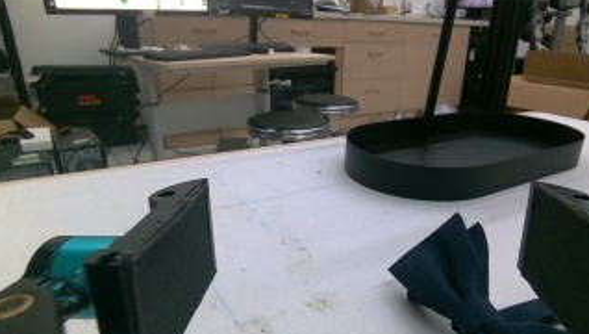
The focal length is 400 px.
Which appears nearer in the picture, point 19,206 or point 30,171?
point 19,206

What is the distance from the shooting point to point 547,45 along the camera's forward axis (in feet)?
9.56

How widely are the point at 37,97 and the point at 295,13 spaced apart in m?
1.60

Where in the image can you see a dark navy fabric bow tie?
[480, 323]

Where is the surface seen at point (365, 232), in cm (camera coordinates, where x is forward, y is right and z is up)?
(27.7, 5.0, -4.6)

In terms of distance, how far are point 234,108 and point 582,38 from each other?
2.70 m

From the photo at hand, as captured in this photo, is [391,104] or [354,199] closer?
[354,199]

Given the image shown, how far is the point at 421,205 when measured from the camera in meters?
0.32

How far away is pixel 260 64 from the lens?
156.2cm

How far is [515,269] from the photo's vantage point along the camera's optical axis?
23.0 cm

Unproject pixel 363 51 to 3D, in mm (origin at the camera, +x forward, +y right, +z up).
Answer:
(2826, 492, 811)

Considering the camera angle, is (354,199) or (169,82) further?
(169,82)

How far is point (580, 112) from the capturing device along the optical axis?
72.17 inches

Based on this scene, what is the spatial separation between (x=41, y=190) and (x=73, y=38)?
2.77m

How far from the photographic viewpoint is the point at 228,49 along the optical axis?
1.72m

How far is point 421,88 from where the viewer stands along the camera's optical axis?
10.359 ft

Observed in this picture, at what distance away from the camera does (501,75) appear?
4.886 ft

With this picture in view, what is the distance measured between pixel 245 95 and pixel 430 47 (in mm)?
1751
